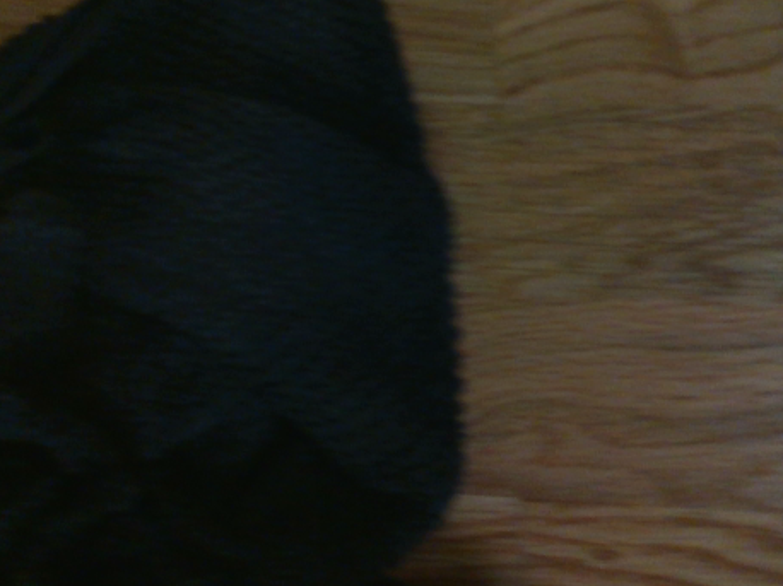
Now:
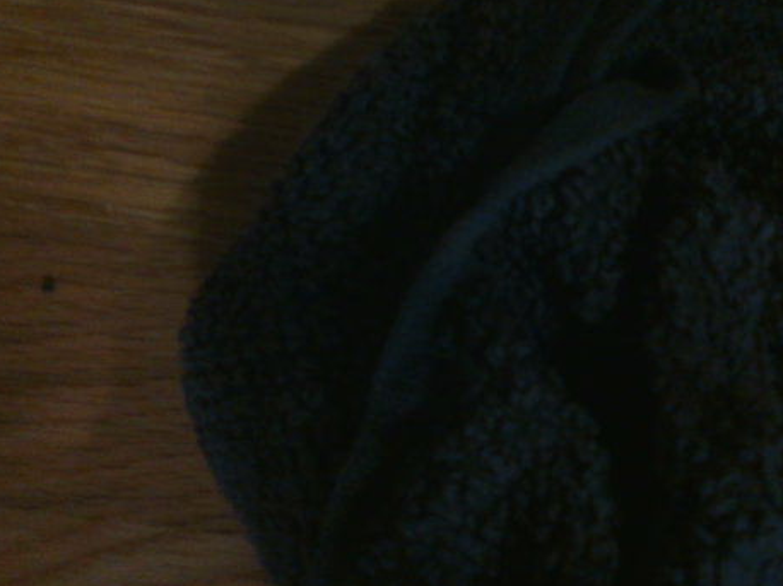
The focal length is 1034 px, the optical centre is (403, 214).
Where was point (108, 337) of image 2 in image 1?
out of view
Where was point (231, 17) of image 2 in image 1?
out of view
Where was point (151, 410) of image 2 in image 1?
out of view
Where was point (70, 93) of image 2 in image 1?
out of view
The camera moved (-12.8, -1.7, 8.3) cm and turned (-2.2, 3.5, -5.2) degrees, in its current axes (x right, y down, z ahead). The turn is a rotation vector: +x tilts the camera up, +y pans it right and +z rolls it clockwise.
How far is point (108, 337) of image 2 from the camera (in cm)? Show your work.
In image 1: out of view, so can't triangulate
Estimated depth ~ 18.5 cm
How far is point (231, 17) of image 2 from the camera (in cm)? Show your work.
In image 1: out of view, so can't triangulate
Estimated depth ~ 18.9 cm
